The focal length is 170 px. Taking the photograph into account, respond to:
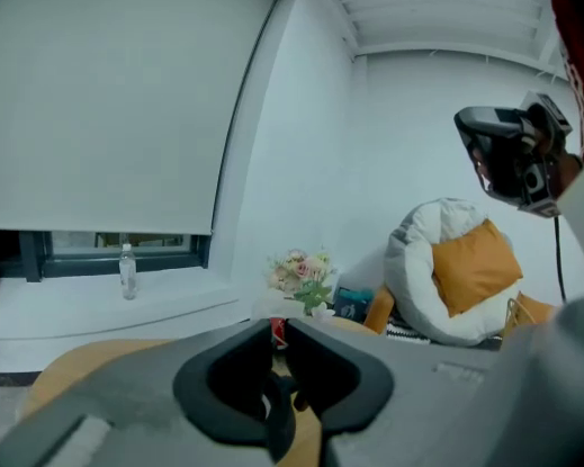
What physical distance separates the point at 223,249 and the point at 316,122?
1.04 meters

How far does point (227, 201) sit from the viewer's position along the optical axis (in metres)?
0.83

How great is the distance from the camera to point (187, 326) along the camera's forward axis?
2.198ft

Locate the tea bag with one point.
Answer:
(278, 331)

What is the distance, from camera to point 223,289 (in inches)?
31.63

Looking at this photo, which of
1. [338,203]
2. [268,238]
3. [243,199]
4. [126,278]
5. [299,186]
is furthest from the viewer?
[338,203]

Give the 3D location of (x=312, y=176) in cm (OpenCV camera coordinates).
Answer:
(14.8, -40.7, 117.1)

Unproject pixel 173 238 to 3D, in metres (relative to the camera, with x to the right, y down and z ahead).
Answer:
(-0.811, 0.035, 1.006)

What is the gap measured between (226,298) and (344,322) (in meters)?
0.60

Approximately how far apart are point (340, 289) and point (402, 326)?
643 mm

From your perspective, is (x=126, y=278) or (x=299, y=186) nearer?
(x=126, y=278)

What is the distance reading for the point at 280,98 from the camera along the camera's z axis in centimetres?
76.1

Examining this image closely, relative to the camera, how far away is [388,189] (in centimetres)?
133.1

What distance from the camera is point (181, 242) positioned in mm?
1042

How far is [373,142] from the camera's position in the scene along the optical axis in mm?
1370

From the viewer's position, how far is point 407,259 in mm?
749

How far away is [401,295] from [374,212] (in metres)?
0.85

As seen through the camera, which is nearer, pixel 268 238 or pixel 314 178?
pixel 268 238
